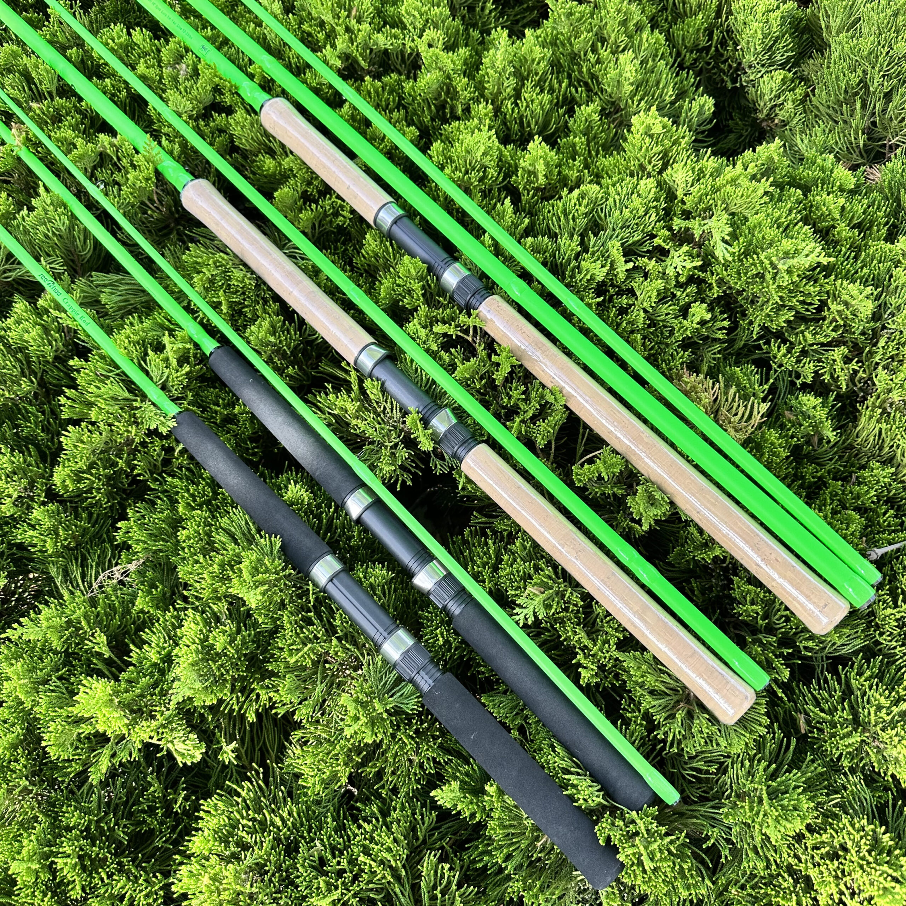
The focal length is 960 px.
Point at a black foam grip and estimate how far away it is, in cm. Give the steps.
Pixel: (522, 780)
Opposite edges: (435, 684), (612, 880)
Size in pixels = √((612 − 435)² + (880 − 684)²) = 264 px
Actual size ≈ 19.2 cm
Distance = focal length × actual size ÷ size in pixels = 960 × 19.2 ÷ 264 = 69.8 cm
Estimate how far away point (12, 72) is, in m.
0.984
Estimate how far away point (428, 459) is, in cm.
84.5
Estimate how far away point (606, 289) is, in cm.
84.3
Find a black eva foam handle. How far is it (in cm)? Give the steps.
Pixel: (437, 691)
Opposite edges: (177, 416), (615, 876)
Size in pixels = √((615 − 177)² + (876 − 416)²) = 635 px
Actual size ≈ 47.8 cm
Distance = focal length × actual size ÷ size in pixels = 960 × 47.8 ÷ 635 = 72.3 cm
